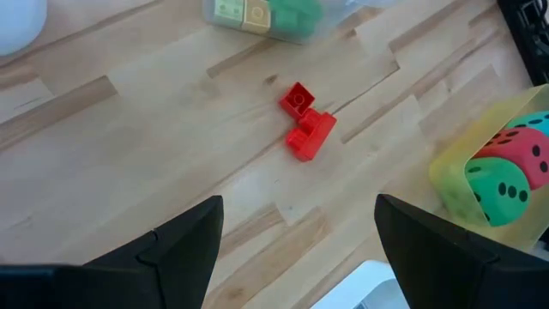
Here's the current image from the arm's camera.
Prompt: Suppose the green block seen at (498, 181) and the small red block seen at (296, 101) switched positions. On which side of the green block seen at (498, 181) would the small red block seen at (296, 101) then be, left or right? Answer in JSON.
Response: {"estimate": "right"}

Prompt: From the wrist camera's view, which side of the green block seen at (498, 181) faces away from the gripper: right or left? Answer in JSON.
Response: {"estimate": "right"}

